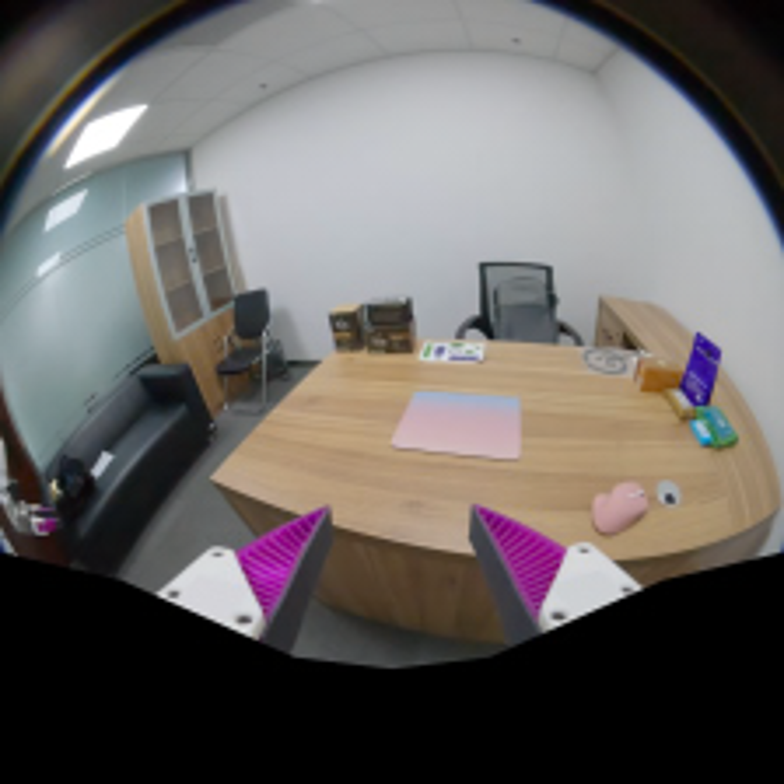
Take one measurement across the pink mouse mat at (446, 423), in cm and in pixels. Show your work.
Physical size ≈ 26.0 cm
Edges: (401, 420), (520, 428)
Size in the image = √((520 − 401)² + (428 − 420)²) = 119 px
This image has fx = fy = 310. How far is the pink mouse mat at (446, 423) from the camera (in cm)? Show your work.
Depth = focal length × physical size / size in the image = 310 × 26.0 / 119 = 67.7 cm
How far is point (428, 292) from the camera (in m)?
2.090
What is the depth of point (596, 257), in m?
1.541
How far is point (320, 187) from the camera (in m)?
1.864
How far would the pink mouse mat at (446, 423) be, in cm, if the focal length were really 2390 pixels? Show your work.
Depth = focal length × physical size / size in the image = 2390 × 26.0 / 119 = 522.2 cm
